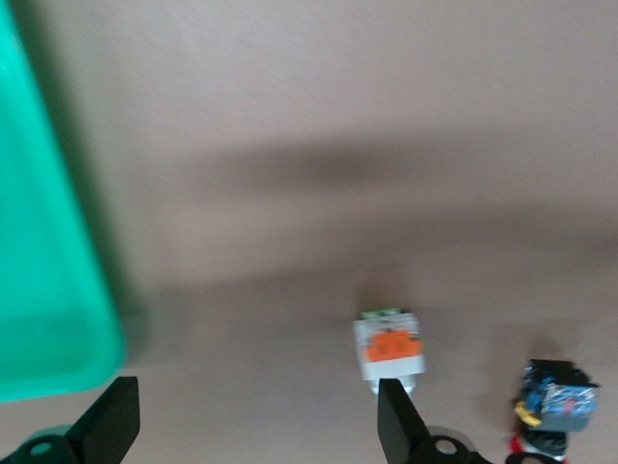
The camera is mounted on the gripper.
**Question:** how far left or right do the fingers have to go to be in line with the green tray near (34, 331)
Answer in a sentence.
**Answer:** For the fingers to line up with the green tray, the hand should shift 6.7 inches left.

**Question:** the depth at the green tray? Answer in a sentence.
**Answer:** The distance between the lens and the green tray is 11.4 inches.

